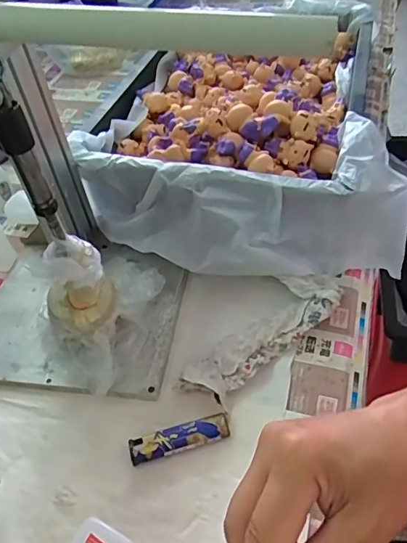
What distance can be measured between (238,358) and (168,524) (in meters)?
0.144

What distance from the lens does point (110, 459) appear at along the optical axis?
0.398 m

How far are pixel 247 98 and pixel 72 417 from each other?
1.262 ft

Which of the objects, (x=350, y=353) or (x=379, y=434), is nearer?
(x=379, y=434)

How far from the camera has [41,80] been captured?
0.435 meters

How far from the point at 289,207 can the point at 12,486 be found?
336 millimetres

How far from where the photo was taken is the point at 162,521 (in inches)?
14.48

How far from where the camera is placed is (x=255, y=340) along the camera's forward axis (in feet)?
1.483

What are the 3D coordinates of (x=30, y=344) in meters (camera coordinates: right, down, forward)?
(-0.167, 0.070, 0.473)

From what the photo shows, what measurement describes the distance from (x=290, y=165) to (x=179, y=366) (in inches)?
9.06

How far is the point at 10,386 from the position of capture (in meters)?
0.451

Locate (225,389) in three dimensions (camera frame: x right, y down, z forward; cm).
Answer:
(1.9, 9.9, 42.0)

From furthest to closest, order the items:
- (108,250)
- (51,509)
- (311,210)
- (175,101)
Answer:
(175,101) → (108,250) → (311,210) → (51,509)

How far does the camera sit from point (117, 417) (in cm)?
42.3

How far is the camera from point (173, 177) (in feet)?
1.592

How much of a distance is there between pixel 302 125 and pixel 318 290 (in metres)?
0.168

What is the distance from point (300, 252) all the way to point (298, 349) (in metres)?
0.104

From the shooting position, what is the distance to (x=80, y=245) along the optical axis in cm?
39.9

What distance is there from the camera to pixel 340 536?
238 mm

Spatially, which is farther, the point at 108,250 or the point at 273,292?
the point at 108,250

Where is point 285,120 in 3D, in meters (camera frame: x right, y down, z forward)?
(0.085, -0.156, 0.499)

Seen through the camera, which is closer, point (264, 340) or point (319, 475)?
point (319, 475)

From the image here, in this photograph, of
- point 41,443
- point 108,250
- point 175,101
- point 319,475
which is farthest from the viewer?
point 175,101
